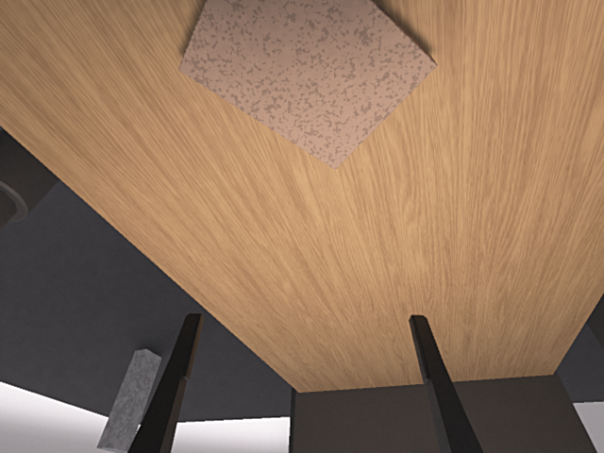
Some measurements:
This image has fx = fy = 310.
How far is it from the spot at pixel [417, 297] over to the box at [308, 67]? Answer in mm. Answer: They're about 453 mm apart.
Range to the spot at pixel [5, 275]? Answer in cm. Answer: It's about 195.3 cm away.
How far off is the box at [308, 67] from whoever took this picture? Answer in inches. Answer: Roughly 10.4 in from the viewpoint.
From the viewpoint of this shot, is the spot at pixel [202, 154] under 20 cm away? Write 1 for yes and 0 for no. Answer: 0
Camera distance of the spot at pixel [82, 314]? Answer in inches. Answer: About 90.7 in.
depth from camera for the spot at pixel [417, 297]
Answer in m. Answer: Roughly 0.570 m.
